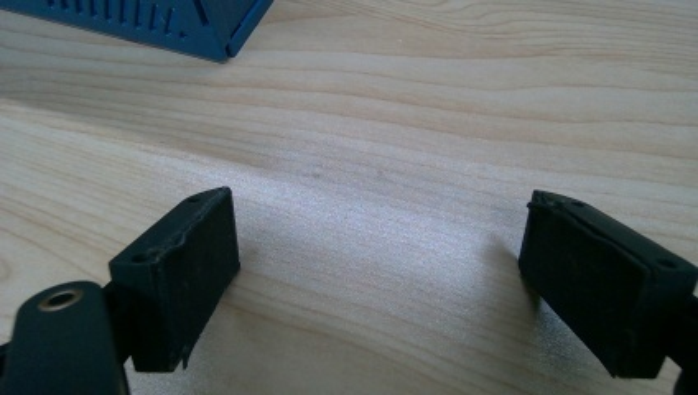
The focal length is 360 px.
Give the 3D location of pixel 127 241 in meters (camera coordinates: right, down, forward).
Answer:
(-0.065, 0.013, 0.105)

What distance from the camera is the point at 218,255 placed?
0.262 ft

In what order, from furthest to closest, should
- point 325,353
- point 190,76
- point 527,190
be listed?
point 190,76 > point 527,190 > point 325,353

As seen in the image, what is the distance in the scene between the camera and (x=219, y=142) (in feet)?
0.394

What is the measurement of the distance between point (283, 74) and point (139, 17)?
56 mm

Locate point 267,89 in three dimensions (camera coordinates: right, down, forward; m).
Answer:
(-0.029, -0.040, 0.130)

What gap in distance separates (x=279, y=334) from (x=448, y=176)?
0.227 ft

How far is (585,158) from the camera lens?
0.384 feet

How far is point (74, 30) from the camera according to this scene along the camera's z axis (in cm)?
14.4

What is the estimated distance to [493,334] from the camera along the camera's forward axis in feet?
0.305

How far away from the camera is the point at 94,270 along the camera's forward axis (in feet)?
0.330

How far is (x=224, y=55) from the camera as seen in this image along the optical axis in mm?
133

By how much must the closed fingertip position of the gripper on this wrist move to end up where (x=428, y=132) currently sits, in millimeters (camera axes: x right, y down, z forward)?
(19, -31, 10)

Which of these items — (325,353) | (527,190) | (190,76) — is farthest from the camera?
(190,76)

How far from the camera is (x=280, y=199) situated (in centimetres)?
11.0

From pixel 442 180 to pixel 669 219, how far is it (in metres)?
0.069

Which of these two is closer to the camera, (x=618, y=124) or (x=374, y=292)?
(x=374, y=292)

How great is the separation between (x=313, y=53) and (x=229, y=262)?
3.49 inches

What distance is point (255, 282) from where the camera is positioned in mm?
99

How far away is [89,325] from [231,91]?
97 millimetres

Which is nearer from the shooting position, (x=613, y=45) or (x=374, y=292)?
(x=374, y=292)

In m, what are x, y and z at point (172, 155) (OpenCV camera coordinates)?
(-0.058, -0.014, 0.118)

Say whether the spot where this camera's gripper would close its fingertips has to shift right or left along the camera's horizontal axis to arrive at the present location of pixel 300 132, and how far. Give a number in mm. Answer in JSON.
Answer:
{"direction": "left", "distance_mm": 25}

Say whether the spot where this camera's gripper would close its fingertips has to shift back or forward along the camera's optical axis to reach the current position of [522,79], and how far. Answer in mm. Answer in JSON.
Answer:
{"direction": "forward", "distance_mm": 21}

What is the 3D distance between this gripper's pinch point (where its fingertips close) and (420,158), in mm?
26

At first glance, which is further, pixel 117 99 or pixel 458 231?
pixel 117 99

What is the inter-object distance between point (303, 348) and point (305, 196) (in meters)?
0.044
